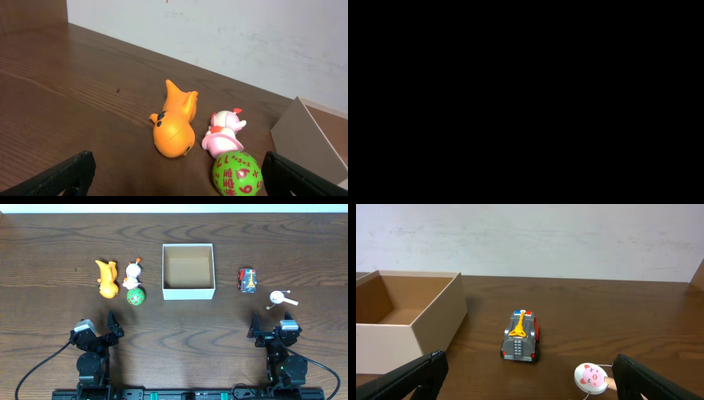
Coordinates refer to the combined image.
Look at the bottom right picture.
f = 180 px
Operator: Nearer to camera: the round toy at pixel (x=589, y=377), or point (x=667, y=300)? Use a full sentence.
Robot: Comparing how far the round toy at pixel (x=589, y=377) and point (x=667, y=300) are from the camera, the nearer is the round toy at pixel (x=589, y=377).
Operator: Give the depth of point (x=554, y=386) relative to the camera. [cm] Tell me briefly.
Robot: Along the camera's viewing axis, point (x=554, y=386) is 26.6cm out.
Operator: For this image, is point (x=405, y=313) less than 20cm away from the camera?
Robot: no
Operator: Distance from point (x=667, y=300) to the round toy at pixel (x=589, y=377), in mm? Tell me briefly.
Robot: Straight-line distance, the round toy at pixel (x=589, y=377) to point (x=667, y=300): 405mm.
